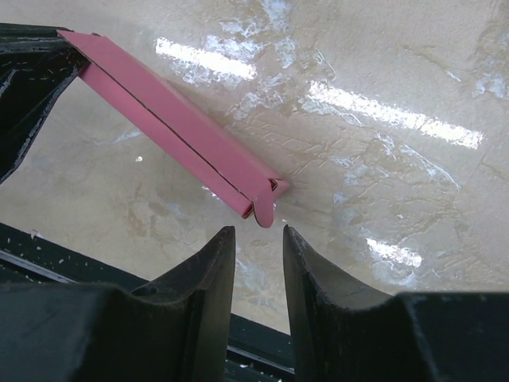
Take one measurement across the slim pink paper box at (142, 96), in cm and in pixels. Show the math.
Actual size ≈ 13.5 cm
Endpoints: (65, 31), (273, 206)
Size in pixels = √((273 − 65)² + (206 − 31)²) = 272 px
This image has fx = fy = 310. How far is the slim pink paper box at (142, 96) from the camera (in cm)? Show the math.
Depth = focal length × actual size ÷ size in pixels = 310 × 13.5 ÷ 272 = 15.4 cm
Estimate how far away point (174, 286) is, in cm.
7.8
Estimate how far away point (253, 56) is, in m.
0.230
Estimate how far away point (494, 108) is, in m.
0.207
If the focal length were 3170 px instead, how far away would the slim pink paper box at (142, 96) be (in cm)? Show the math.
Depth = focal length × actual size ÷ size in pixels = 3170 × 13.5 ÷ 272 = 157.3 cm
